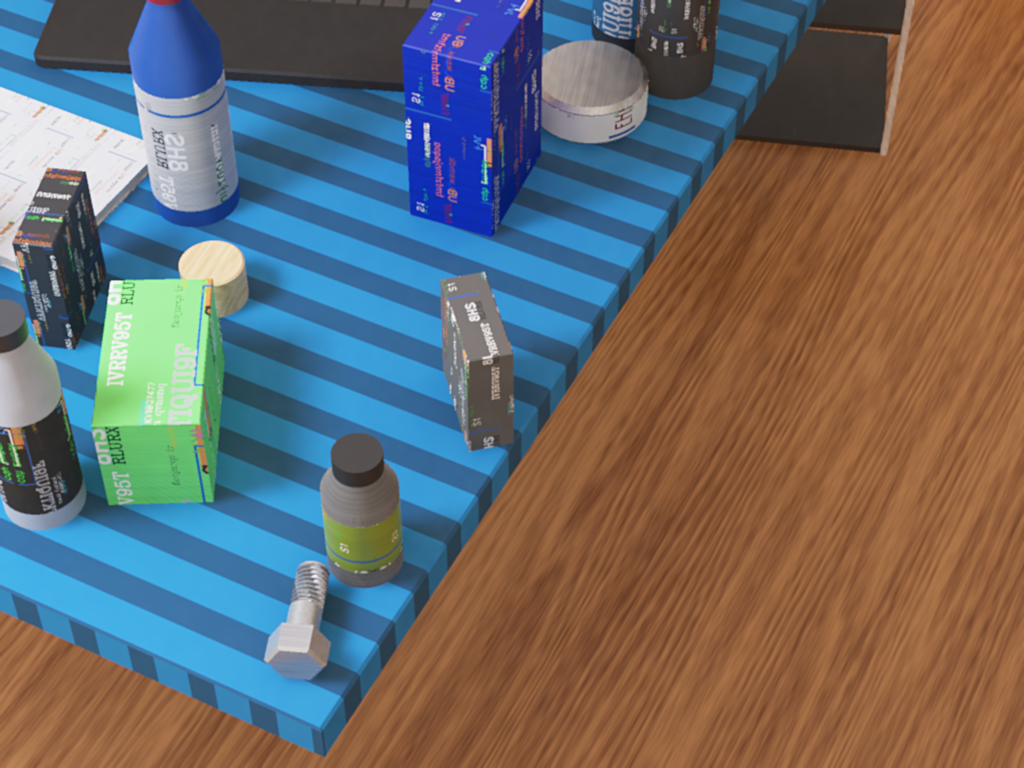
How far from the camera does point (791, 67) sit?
292.6 centimetres

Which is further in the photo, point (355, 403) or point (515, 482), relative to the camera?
point (515, 482)

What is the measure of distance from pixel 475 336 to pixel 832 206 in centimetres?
158.0

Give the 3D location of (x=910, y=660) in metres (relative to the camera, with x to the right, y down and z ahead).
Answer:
(0.438, 0.304, 2.246)

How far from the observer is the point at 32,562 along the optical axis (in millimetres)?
1231

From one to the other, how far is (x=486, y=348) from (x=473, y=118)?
191mm

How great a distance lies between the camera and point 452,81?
133.3 centimetres

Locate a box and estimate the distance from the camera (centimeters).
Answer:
[472,109], 134.4 centimeters

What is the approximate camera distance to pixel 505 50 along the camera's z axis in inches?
52.43

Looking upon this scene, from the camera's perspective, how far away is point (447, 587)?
7.587 ft

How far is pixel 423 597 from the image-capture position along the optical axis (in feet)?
4.056

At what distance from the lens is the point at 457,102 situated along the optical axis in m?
1.345

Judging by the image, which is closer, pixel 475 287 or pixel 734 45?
pixel 475 287

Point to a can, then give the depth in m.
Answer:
(592, 92), 1.476 m

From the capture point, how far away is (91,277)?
1.365 m

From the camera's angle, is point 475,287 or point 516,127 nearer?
point 475,287

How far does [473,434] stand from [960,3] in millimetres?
1987

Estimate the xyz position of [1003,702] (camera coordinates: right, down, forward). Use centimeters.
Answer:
(53.1, 34.4, 220.9)

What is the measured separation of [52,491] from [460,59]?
37.7cm
